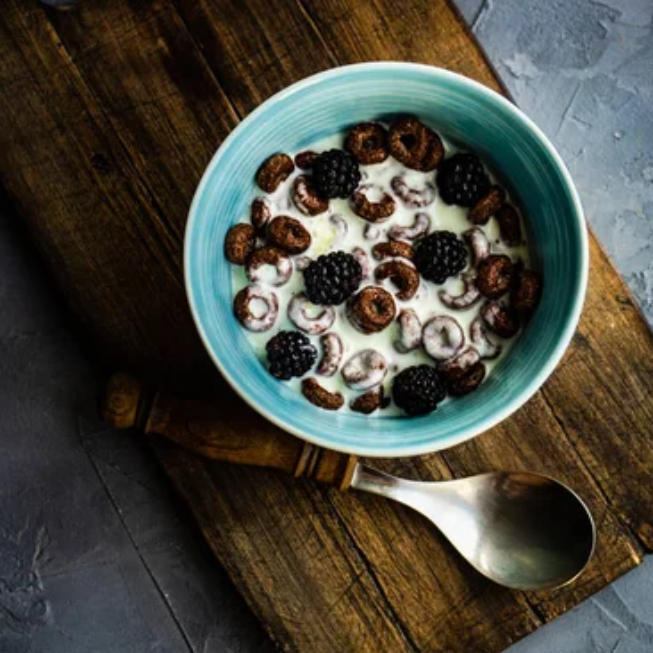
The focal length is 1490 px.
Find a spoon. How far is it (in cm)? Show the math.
Position in the image: (462, 507)
Edges: (106, 393), (591, 553)
Apparent span = sqrt((591 - 106)^2 + (553 - 393)^2) = 511 px
Actual span: about 20.0 cm
Depth = focal length * actual span / apparent span = 1490 * 20.0 / 511 = 58.3 cm
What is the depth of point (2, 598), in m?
0.644
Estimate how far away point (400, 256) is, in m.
0.549
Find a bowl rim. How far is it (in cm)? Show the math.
Position in the image: (571, 311)
Edges: (325, 72), (482, 432)
Apparent span = sqrt((482 - 325)^2 + (432 - 72)^2) = 393 px
Actual span: about 13.8 cm
Depth = focal length * actual span / apparent span = 1490 * 13.8 / 393 = 52.3 cm
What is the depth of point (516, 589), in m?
0.591
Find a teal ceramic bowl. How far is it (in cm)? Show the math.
Position in the image: (459, 127)
Edges: (188, 231), (587, 256)
Apparent span = sqrt((587 - 188)^2 + (256 - 231)^2) = 400 px
Actual span: about 14.4 cm
Depth = focal length * actual span / apparent span = 1490 * 14.4 / 400 = 53.6 cm
